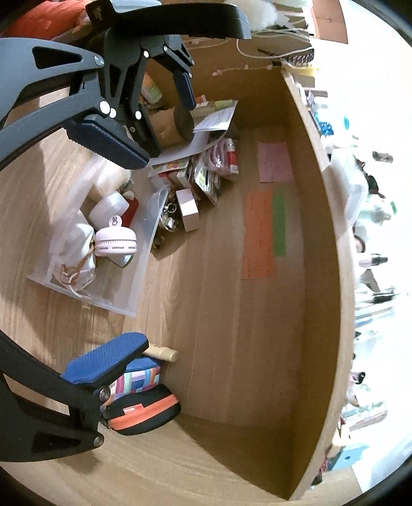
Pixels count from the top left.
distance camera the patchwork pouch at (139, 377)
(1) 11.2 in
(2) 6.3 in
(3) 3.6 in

(1)

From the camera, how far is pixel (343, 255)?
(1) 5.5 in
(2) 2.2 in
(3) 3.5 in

(1)

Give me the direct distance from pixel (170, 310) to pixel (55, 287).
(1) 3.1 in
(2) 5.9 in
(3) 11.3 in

(3)

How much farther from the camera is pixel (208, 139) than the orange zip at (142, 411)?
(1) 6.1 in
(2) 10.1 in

(1)

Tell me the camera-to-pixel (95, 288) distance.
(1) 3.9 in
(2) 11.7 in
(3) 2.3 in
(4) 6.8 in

(2)

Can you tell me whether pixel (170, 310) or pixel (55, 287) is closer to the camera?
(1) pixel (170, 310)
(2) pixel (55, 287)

(2)

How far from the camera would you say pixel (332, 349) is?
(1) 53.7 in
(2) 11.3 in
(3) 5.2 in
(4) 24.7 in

(3)

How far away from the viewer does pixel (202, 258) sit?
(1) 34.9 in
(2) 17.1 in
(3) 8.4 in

(2)

